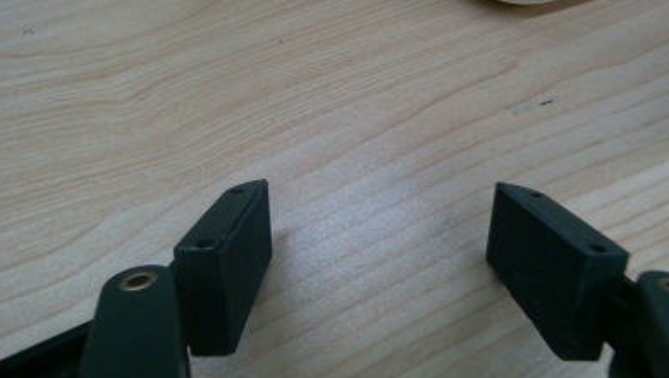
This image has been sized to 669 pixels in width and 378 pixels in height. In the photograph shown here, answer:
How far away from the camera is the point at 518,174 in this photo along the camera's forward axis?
0.390ft

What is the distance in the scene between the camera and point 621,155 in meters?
0.12

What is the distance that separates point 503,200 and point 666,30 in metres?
0.14

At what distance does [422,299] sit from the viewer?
0.10 metres

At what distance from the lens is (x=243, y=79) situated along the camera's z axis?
0.14m

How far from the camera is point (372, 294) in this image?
0.10 meters

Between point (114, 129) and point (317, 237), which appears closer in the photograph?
point (317, 237)

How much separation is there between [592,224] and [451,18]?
10.0 centimetres

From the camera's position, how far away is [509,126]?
0.13m

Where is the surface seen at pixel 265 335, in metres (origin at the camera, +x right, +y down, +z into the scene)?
(-0.018, 0.038, 0.097)

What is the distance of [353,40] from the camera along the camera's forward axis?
0.15 meters

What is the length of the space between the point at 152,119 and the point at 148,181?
2.6cm

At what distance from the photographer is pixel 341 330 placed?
0.10 meters

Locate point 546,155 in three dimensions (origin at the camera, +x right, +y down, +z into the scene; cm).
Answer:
(7.1, -1.1, 12.2)

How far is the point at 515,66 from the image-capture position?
0.467 feet

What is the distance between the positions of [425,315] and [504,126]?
0.237 feet

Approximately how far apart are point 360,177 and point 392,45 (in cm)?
6.4

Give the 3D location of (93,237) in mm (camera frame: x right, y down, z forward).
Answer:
(-71, 15, 111)

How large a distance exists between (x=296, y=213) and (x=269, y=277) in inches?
0.81

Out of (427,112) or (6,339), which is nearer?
(6,339)

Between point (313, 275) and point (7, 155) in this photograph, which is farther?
point (7, 155)
